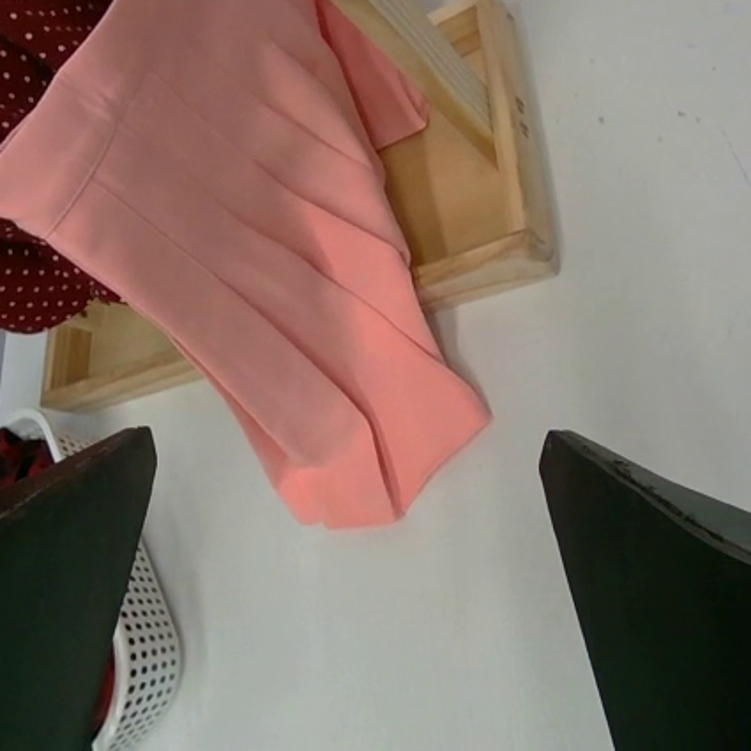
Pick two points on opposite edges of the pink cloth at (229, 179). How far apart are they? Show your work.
Physical size ≈ 35.0 cm
Edges: (87, 40), (482, 425)
Size in the image = √((482 − 87)² + (425 − 40)²) = 552 px
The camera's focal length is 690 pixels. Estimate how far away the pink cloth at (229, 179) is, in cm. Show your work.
Depth = focal length × physical size / size in the image = 690 × 35.0 / 552 = 43.8 cm
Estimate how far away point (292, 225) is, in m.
0.475
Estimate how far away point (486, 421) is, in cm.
50.0
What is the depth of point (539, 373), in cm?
49.0
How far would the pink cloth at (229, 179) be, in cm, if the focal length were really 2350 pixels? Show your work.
Depth = focal length × physical size / size in the image = 2350 × 35.0 / 552 = 149.0 cm
